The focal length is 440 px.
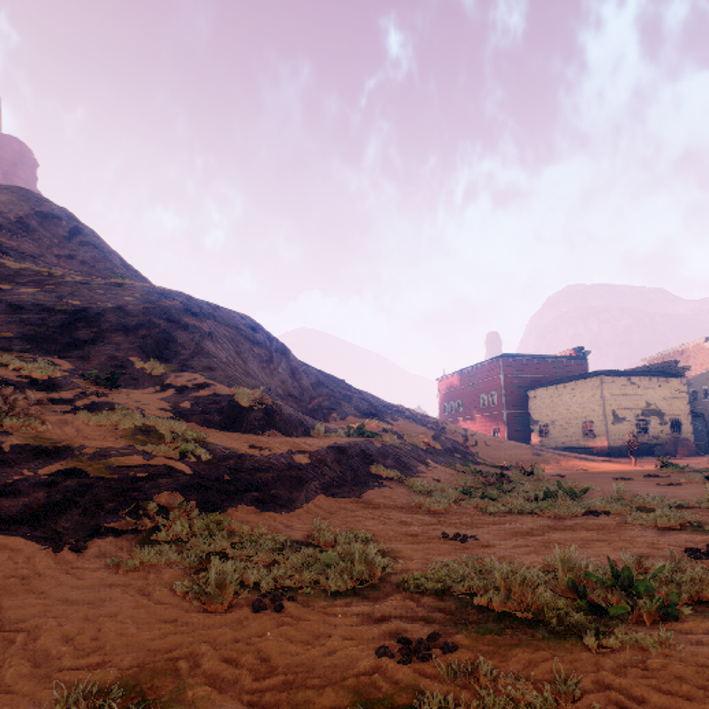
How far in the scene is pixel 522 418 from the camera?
154 feet

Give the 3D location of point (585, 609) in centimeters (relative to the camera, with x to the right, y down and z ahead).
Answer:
(192, 214, 339)

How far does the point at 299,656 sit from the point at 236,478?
17.9 ft

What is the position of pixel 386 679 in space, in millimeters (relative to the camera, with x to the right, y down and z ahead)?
(208, 2083, 2641)

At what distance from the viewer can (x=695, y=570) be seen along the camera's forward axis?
4.09 m

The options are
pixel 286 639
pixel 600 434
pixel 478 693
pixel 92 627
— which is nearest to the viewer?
pixel 478 693

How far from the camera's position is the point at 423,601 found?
3979 millimetres

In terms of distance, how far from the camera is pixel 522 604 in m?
3.60

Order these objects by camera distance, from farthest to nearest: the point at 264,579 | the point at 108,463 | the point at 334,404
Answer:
1. the point at 334,404
2. the point at 108,463
3. the point at 264,579

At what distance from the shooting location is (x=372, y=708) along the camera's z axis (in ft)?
7.71

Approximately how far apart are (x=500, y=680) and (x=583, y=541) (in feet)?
14.6

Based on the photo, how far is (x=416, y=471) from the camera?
13961mm

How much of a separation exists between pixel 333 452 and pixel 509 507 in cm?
471

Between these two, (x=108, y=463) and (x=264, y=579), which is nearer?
(x=264, y=579)

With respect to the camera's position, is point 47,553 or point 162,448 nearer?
point 47,553

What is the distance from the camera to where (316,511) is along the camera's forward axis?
8138 mm

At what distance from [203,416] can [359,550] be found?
8.20m

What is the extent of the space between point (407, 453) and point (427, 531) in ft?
31.1

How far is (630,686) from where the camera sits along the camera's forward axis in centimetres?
239

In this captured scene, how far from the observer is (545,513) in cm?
841

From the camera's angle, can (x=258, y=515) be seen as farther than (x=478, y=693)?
Yes

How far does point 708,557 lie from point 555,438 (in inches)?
1586

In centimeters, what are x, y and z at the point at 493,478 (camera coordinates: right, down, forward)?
(476, 429, 1440)
